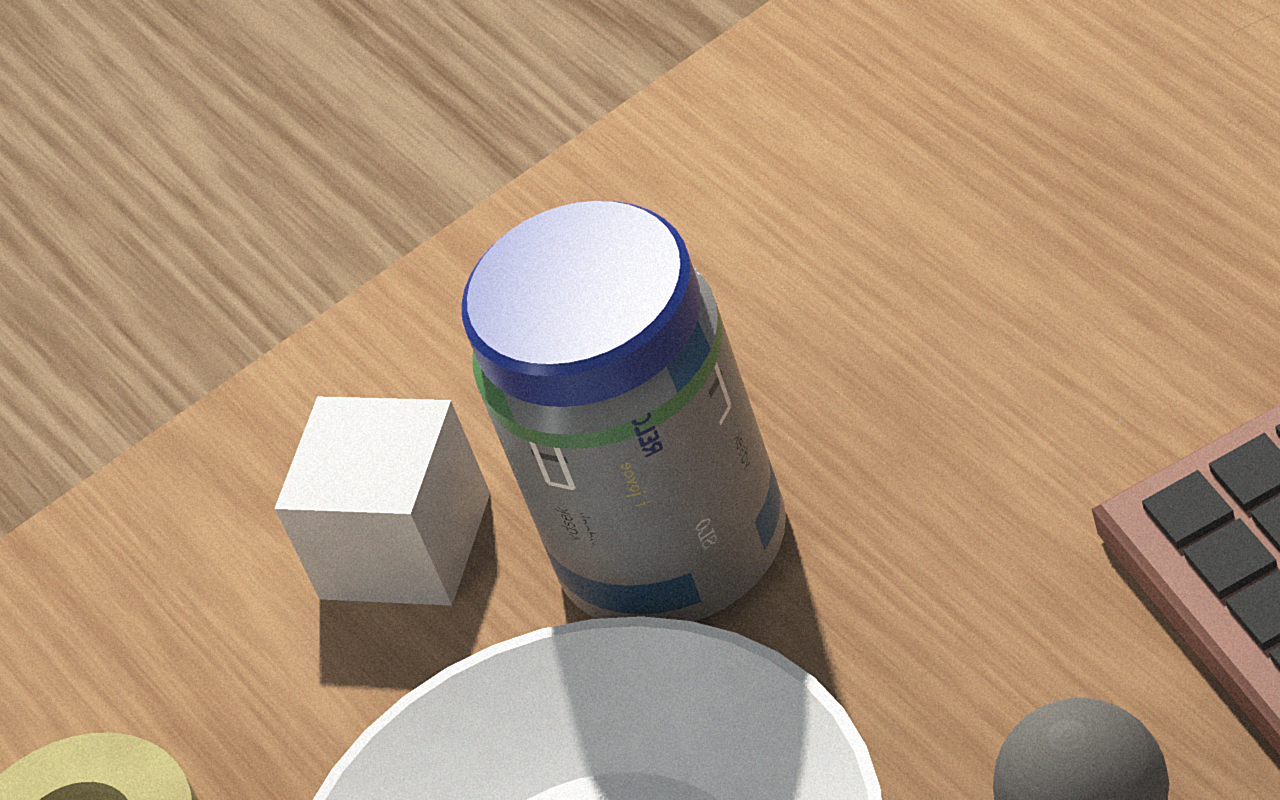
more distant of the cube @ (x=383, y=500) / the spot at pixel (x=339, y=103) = the spot at pixel (x=339, y=103)
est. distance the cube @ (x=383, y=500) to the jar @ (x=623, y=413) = 9.1 centimeters
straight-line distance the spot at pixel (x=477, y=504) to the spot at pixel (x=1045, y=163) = 18.1 centimeters
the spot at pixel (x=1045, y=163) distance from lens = 102.9 centimeters
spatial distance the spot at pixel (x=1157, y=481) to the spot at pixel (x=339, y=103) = 154.4 centimeters
